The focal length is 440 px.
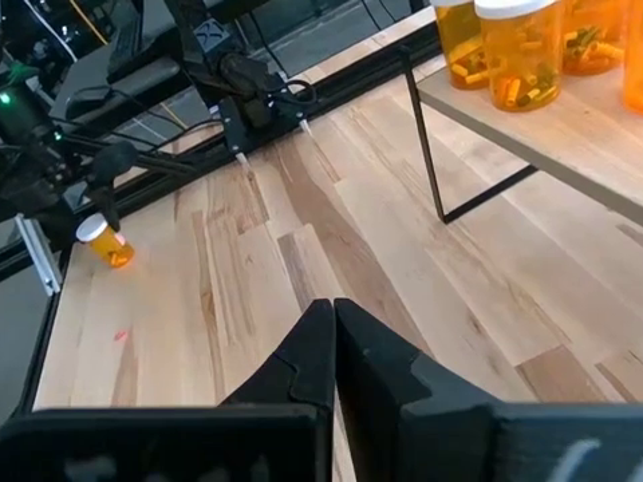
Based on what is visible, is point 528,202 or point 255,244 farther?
point 255,244

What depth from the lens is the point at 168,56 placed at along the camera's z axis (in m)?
0.935

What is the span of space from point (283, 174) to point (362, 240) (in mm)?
185

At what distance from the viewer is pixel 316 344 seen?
3.06 inches

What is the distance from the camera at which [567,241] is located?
366 mm

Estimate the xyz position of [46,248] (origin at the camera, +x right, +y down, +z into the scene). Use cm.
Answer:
(-39.8, 1.0, 60.4)

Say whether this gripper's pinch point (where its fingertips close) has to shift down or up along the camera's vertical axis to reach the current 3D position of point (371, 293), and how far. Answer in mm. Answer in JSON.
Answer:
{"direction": "down", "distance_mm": 29}

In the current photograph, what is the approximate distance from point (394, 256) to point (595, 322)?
167mm

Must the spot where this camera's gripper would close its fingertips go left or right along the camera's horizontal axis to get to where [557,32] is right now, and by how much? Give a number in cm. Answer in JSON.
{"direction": "right", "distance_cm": 12.0}

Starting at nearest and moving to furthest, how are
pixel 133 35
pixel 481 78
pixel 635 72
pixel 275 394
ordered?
1. pixel 275 394
2. pixel 635 72
3. pixel 481 78
4. pixel 133 35

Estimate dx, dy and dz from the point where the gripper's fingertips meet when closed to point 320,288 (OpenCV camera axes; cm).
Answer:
(-0.6, 2.7, 31.4)

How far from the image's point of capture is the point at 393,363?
0.235 ft

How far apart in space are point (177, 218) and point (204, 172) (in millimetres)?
95

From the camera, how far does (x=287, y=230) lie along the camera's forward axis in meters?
0.501

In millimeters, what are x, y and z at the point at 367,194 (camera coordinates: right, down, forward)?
(51, -52, 494)

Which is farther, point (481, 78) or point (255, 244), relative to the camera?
point (255, 244)

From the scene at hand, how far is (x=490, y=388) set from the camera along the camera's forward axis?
1.010 ft

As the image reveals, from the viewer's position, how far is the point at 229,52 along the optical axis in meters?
0.580

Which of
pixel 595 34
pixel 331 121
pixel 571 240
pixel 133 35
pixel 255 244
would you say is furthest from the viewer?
pixel 133 35

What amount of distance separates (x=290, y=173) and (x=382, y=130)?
13.2 cm

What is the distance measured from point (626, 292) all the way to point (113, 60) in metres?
1.112

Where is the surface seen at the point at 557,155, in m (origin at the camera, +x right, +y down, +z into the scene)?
(0.122, -0.044, 0.231)

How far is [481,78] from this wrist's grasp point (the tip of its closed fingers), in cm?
24.1

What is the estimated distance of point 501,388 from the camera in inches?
12.03

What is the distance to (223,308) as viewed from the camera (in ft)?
1.478

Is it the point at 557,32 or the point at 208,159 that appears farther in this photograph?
the point at 208,159

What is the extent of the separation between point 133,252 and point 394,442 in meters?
0.587
